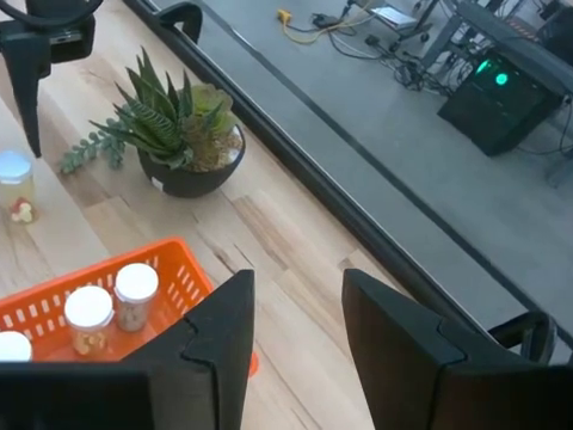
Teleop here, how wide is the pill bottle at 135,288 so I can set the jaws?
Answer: Probably around 0.02 meters.
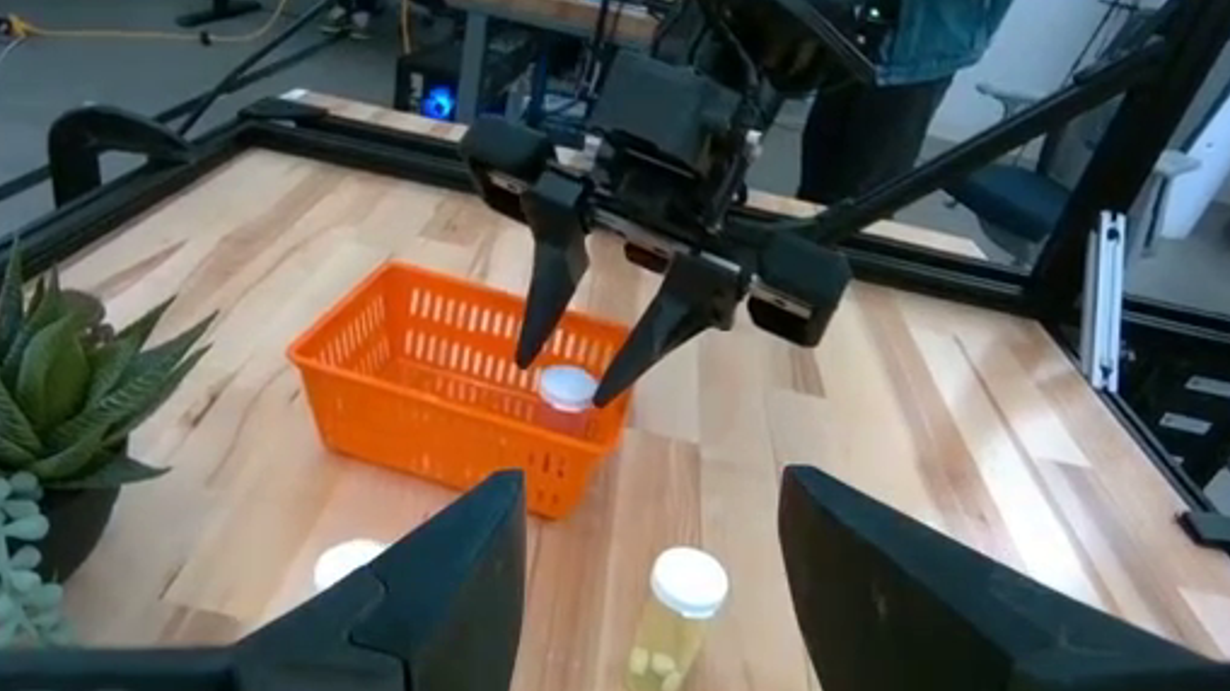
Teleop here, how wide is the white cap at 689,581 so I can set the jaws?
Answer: Probably around 0.03 meters.
